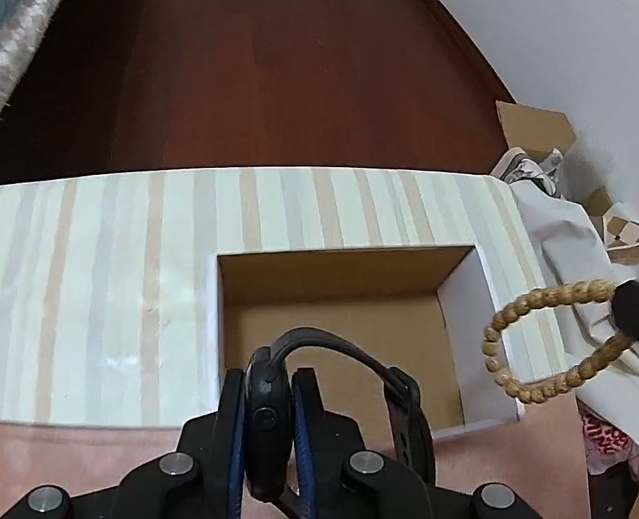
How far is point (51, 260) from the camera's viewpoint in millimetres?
302

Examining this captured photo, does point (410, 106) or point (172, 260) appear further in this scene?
point (410, 106)

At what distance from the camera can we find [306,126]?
1.048 metres

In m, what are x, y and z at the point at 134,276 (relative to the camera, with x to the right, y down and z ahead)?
(-0.143, 0.013, 0.308)

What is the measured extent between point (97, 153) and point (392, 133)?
753 mm

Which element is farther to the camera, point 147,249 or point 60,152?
point 60,152

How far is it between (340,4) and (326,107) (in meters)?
0.667

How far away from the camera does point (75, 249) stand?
0.311 meters

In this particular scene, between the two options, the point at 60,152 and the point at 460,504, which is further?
the point at 60,152

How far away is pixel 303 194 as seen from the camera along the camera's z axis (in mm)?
369

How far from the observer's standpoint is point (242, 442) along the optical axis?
8.9 centimetres

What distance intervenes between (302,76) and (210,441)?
120.8 cm

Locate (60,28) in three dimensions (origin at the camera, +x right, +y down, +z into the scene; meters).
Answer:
(-0.903, -0.852, 1.170)

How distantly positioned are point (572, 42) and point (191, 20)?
1178mm

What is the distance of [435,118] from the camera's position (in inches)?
45.53

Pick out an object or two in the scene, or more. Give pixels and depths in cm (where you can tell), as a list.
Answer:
- black watch (267,409): 9.8 cm
- open cardboard box (333,352)
- pink mat (19,492)

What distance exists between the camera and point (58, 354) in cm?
26.7

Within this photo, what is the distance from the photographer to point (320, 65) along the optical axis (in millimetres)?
1191
